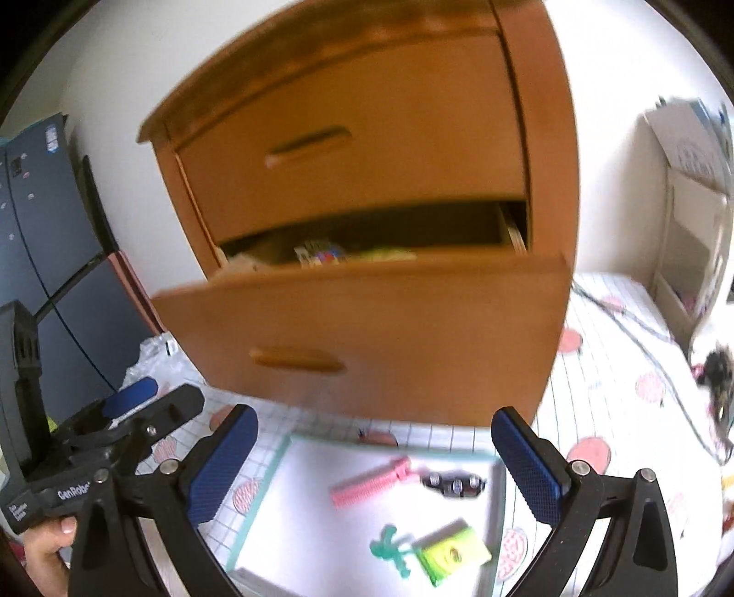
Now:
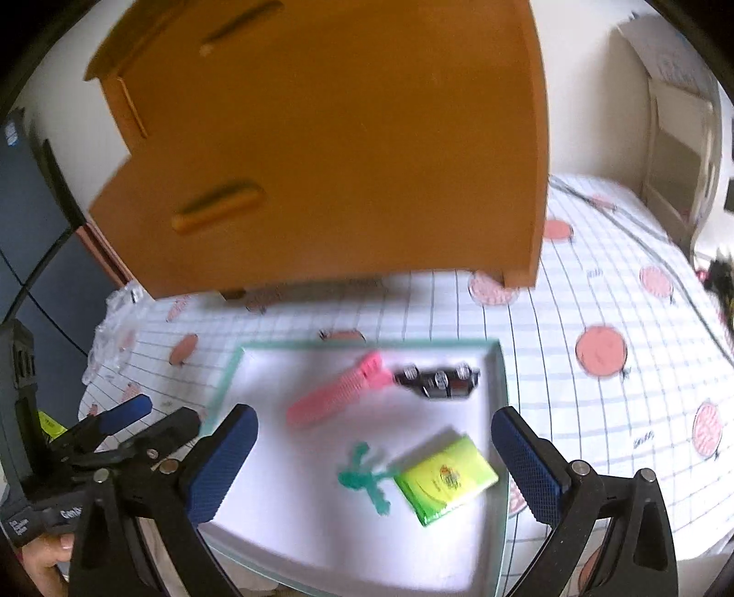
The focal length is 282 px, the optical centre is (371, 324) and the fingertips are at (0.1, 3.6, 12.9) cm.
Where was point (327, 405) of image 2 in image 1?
[364, 494]
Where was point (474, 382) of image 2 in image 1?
[482, 488]
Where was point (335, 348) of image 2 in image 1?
[372, 448]
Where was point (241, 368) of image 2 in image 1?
[288, 453]
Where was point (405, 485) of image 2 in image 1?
[423, 558]
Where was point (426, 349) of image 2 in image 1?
[447, 457]
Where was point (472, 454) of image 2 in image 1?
[474, 540]
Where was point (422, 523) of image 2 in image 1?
[434, 585]
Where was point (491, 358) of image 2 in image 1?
[497, 468]
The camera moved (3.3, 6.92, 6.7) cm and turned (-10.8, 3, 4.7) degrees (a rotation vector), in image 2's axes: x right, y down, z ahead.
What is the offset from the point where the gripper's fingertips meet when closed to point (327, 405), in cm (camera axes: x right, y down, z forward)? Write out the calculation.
Match in image 1: (364, 494)
Lens distortion: too large to triangulate
Depth by eye ≈ 25.0 cm
Right of the camera ≈ -4.1 cm
Down from the camera ≈ 7.5 cm
Offset = (right, down, depth) − fingertips = (-4.1, 7.5, 25.0) − (0.1, 3.6, 12.9) = (-4.2, 3.9, 12.1) cm
Between the fingers? no
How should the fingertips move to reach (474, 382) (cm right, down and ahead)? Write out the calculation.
Match in image 1: (482, 488)
Lens distortion: too large to triangulate
Depth by eye ≈ 21.7 cm
Right of the camera ≈ 8.4 cm
Down from the camera ≈ 4.8 cm
Offset = (right, down, depth) − fingertips = (8.4, 4.8, 21.7) − (0.1, 3.6, 12.9) = (8.3, 1.2, 8.8) cm
Between the fingers? no
